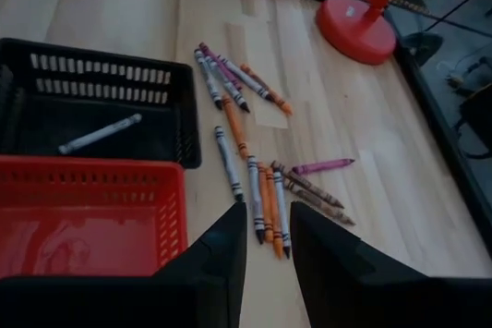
Is the gap between the fingertips and the grey crayon at (221, 138) smaller than 9 centimeters? Yes or no?
Answer: No
Robot hand: nearer to the orange crayon at (227, 102) or to the red basket at (46, 216)?
Answer: The red basket, it's closer.
To center the black basket at (58, 91) on the gripper's axis, what sideways and vertical motion is required?
Answer: Adjust 17.8 centimeters to the left and 2.1 centimeters up.
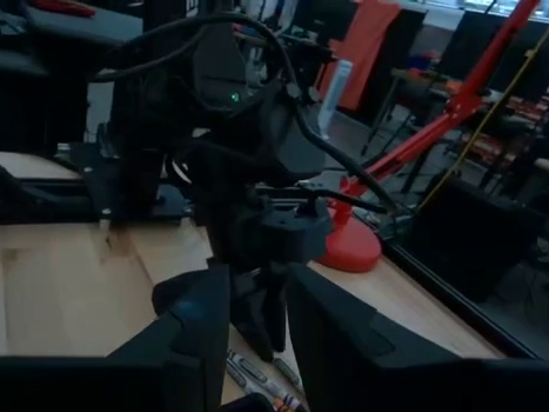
Is the gap between the fingertips and the black basket at (253, 401) smaller than 44 centimeters? Yes or no?
Answer: Yes
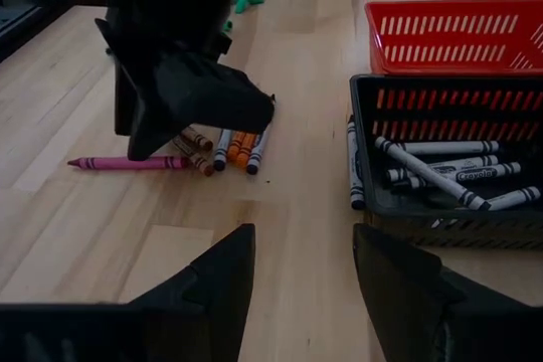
Is the gap between the fingertips and the black basket at (536, 114) smaller than 17 centimeters? Yes or no?
Answer: No
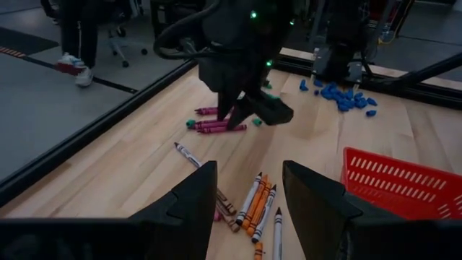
Is the gap between the fingertips and the magenta crayon at (203, 130) smaller than 17 centimeters? Yes or no?
Answer: No
